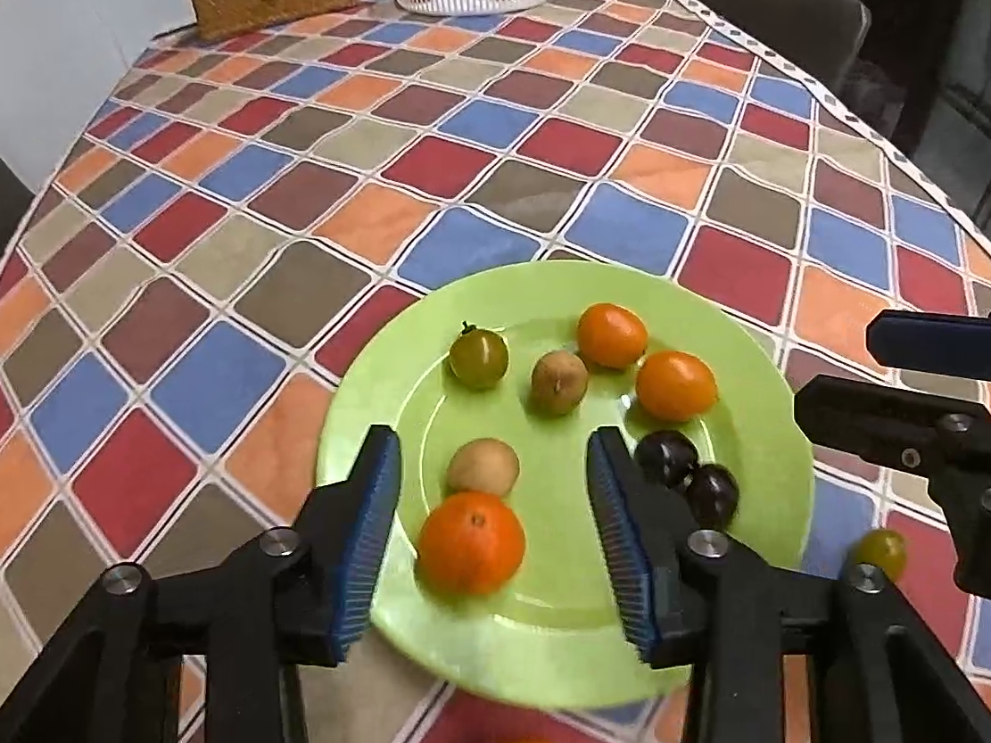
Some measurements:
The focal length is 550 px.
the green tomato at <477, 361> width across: 1.1 inches
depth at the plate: 6.8 inches
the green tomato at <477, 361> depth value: 9.9 inches
